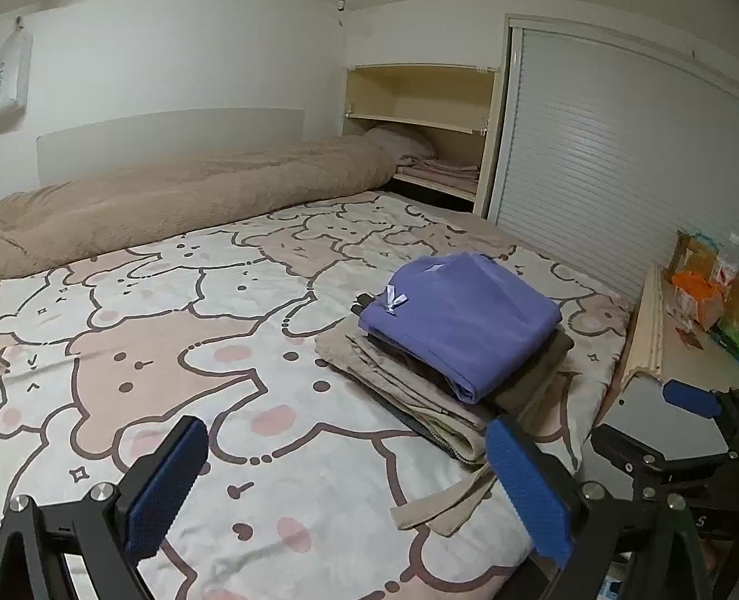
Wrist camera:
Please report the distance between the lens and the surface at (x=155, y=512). approx. 2.6 in
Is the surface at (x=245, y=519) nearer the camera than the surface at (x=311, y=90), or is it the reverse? the surface at (x=245, y=519)
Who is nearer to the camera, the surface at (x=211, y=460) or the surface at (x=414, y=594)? the surface at (x=414, y=594)
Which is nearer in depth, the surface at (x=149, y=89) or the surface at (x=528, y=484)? the surface at (x=528, y=484)
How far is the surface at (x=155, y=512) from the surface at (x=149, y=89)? approx. 53.8 in
